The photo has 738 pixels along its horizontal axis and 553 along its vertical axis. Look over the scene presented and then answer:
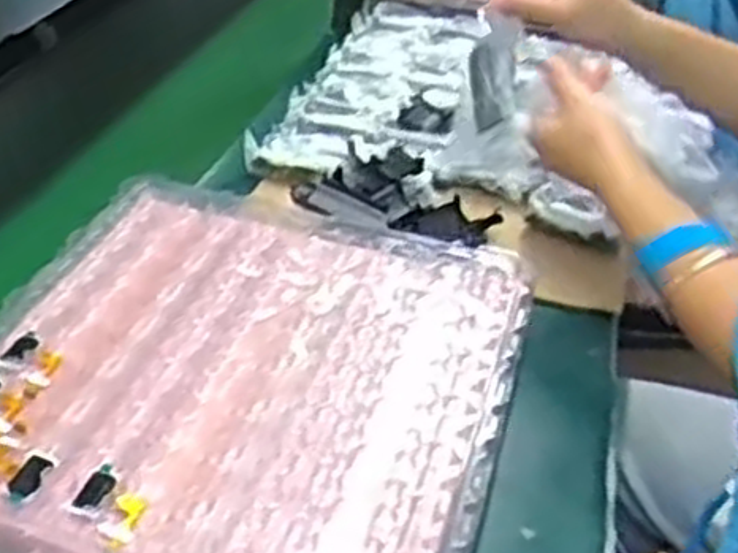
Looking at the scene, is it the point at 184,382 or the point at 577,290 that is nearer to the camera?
the point at 184,382

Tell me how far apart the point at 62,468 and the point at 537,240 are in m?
0.477

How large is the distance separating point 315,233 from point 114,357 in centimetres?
20.9

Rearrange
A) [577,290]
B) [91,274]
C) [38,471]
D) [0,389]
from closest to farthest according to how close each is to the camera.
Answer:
[38,471]
[0,389]
[91,274]
[577,290]

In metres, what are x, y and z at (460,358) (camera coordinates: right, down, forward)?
(0.052, 0.051, 0.666)

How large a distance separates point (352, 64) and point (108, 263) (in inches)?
19.16

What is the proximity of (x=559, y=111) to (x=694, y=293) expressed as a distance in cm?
18.8

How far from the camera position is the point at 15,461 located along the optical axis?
521 mm

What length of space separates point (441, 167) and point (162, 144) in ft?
1.035

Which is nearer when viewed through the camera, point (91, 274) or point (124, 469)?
point (124, 469)

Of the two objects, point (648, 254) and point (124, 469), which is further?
point (648, 254)

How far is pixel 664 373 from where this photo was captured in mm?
1247

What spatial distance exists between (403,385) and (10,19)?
1.237 m

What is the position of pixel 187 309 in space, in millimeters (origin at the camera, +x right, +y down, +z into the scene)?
(-116, 21, 667)

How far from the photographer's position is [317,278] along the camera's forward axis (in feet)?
2.360

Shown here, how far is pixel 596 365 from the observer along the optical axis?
29.68 inches

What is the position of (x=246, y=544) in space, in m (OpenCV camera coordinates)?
(-0.060, 0.130, 0.508)

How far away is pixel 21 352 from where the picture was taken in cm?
60.7

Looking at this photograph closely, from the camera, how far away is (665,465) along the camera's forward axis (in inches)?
40.67

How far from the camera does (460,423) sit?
2.027ft

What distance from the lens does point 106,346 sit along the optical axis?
62.8cm

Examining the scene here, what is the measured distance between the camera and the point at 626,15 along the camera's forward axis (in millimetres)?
877

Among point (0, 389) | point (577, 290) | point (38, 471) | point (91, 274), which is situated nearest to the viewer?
point (38, 471)
